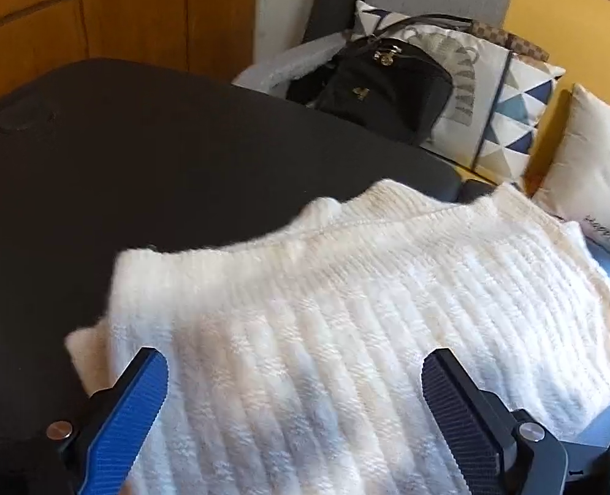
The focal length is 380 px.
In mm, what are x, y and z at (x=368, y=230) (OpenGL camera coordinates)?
(54, 15, -319)

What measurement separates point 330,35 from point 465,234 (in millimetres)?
797

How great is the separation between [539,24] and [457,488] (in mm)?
952

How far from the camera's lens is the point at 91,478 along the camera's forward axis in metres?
0.06

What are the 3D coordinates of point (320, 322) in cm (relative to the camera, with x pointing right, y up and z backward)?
(1.0, -4.8, -23.8)

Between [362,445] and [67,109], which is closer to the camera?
[362,445]

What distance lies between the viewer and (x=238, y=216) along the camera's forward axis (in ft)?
1.15

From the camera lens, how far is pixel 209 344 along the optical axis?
22.0 centimetres

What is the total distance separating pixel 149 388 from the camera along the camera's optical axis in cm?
10.0

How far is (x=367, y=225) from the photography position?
12.70 inches

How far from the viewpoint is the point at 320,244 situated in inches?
12.10

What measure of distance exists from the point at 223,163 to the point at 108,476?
374mm

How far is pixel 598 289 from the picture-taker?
0.28 m

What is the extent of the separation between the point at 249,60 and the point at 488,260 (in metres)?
1.43

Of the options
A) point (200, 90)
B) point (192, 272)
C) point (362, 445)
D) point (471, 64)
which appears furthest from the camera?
point (471, 64)

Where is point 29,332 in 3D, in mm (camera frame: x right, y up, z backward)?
(-219, -67, -238)

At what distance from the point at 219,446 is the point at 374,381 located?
3.80 inches

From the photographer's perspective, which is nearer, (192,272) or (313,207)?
(192,272)

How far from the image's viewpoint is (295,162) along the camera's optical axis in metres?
0.42

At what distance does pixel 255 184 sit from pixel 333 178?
0.279ft

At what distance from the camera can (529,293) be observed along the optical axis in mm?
271

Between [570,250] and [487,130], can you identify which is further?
[487,130]

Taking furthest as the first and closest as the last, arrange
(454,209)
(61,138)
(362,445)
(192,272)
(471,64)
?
1. (471,64)
2. (61,138)
3. (454,209)
4. (192,272)
5. (362,445)
